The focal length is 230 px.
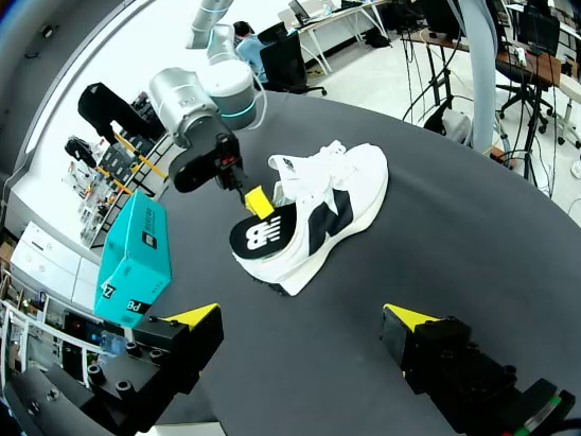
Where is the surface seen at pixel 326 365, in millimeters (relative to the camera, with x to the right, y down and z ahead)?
(46, 200, 254)

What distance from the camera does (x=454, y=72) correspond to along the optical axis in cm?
148.6

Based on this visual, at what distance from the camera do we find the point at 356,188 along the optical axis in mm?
320

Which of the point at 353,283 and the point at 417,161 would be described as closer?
the point at 353,283

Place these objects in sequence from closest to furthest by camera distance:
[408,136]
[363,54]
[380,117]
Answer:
[408,136], [380,117], [363,54]

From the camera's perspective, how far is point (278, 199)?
0.332 metres

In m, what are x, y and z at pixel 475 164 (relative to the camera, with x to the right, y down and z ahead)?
(0.315, -0.094, 0.279)

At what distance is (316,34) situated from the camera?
2779mm

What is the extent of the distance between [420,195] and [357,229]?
118 millimetres

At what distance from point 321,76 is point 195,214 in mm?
2888

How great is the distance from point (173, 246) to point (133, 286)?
18.8 centimetres

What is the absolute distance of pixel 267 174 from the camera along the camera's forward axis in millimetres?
552

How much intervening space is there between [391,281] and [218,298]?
1.074 feet

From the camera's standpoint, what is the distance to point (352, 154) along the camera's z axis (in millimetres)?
350

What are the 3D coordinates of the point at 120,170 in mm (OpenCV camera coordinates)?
(-2207, -627, 2234)

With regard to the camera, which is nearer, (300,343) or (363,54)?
(300,343)

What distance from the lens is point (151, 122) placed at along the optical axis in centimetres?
214.7

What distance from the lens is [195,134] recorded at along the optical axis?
300 millimetres

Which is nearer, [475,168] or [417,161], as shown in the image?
[475,168]

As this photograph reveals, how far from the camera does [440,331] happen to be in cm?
5.7

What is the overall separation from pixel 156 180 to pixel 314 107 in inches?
130.20

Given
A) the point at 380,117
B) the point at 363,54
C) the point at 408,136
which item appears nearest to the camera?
the point at 408,136

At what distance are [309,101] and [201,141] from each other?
506mm
